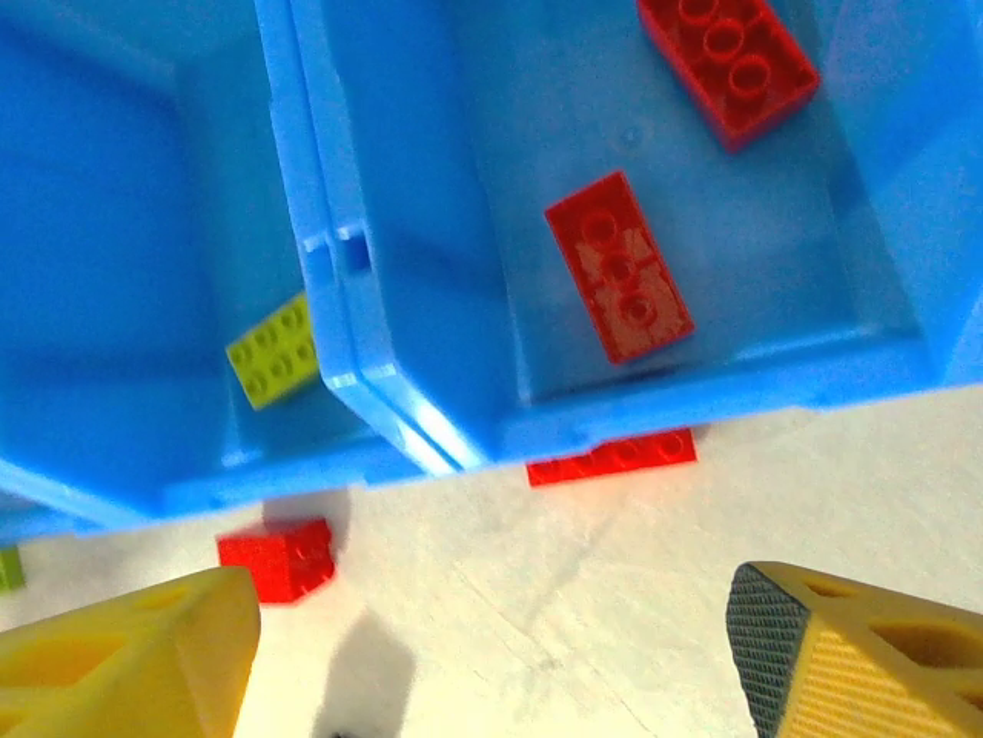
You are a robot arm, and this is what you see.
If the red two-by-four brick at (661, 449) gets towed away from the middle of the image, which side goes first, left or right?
Right

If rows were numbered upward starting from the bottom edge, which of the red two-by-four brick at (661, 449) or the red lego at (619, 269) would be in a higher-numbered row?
The red lego

